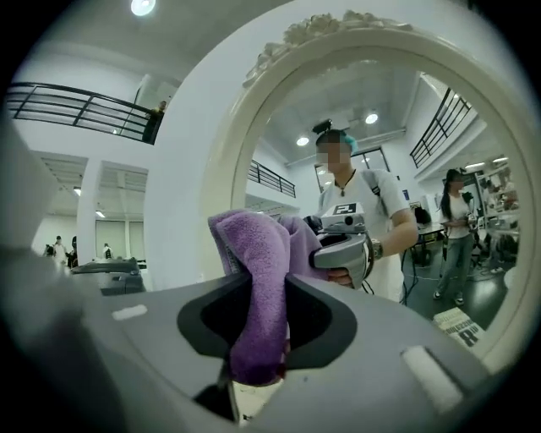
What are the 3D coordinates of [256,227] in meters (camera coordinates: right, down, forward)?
(-0.012, 0.013, 0.110)

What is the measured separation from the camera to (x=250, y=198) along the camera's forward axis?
154.47 inches

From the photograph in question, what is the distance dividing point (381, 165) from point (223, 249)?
6.912m

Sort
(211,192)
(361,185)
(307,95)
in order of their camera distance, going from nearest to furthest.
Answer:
(211,192) → (361,185) → (307,95)

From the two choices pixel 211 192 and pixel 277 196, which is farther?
pixel 277 196

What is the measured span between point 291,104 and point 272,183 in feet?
9.212

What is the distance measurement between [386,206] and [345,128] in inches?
224.16

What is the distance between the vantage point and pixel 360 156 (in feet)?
16.042

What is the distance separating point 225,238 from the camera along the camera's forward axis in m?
0.108

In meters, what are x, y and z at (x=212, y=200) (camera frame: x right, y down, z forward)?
(-0.095, -0.021, 0.200)

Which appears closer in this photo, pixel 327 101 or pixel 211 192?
pixel 211 192

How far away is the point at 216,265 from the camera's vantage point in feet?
0.627

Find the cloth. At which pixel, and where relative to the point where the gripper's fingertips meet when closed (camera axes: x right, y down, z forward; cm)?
[254, 279], offset (-0.6, 0.1, -1.1)

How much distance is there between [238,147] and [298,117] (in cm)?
499.7

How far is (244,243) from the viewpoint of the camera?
106mm

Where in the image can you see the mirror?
[407, 126]

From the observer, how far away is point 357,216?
19.8 cm

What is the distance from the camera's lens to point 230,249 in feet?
0.353

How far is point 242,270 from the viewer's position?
0.104 meters
